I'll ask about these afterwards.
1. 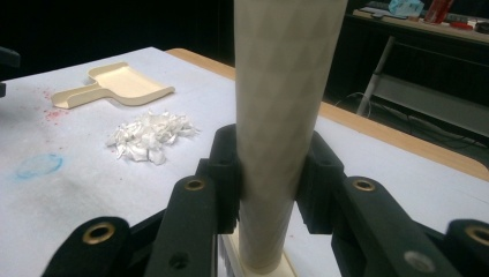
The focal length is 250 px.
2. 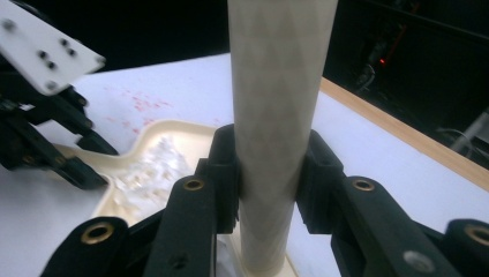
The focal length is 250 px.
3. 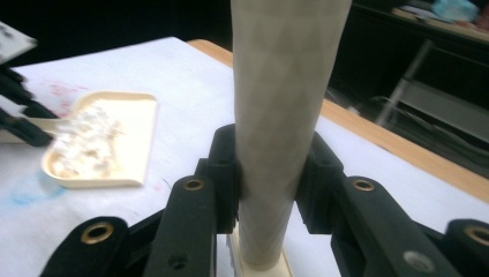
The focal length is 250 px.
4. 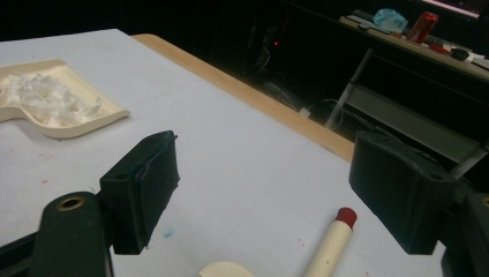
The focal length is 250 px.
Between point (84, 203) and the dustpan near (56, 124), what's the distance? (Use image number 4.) Approx. 0.300 meters.
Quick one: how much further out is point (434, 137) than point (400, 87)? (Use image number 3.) Approx. 0.238 meters.
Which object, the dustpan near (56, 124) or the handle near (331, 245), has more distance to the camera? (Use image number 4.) The dustpan.
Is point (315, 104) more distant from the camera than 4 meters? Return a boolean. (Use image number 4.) False
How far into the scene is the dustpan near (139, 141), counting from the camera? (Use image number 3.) Approx. 0.338 meters.
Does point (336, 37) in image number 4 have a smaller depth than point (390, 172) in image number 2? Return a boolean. False
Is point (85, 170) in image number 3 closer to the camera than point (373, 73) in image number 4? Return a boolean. True
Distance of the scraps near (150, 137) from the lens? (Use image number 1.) Approx. 0.363 meters.
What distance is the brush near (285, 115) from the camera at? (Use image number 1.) Approx. 0.067 meters.
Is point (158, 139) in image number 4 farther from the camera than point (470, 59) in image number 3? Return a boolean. False
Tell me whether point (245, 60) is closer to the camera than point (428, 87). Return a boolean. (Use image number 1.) True
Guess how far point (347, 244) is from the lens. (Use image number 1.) Approx. 0.070 meters.
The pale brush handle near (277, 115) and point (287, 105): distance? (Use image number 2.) Approx. 0.004 meters.
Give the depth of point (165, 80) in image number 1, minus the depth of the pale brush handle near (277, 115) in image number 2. 0.483 meters.
